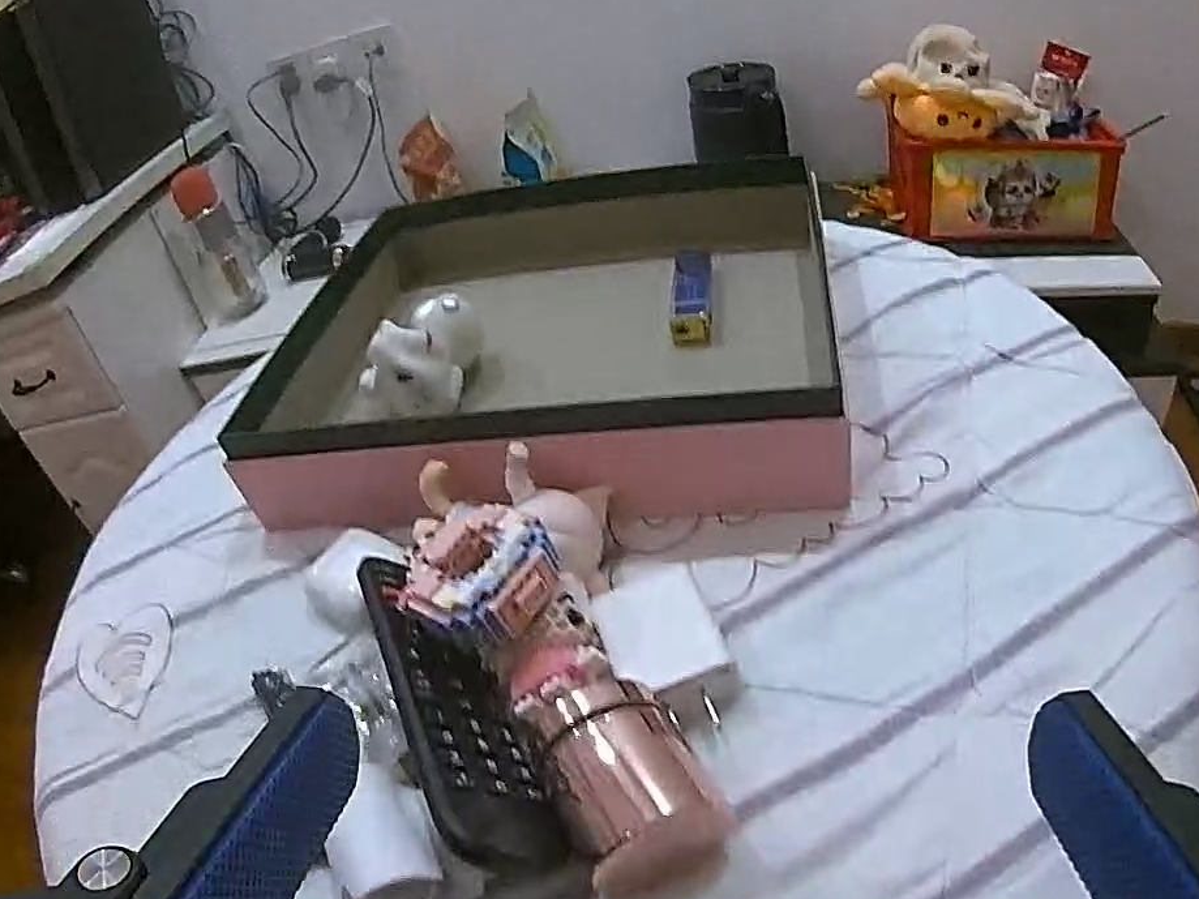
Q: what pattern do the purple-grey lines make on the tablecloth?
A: stripes
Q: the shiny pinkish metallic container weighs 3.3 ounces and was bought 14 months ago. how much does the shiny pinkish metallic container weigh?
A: 3.3 ounces
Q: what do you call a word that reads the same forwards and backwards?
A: a palindrome
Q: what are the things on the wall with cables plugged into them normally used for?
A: they supply electricity to devices that are plugged in.
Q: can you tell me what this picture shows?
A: a gripper's two blue jaws reach over a cloth-covered table with a big open box and a pile of small items in front of it, with more clutter along the wall behind.
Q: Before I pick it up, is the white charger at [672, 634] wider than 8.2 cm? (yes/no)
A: No
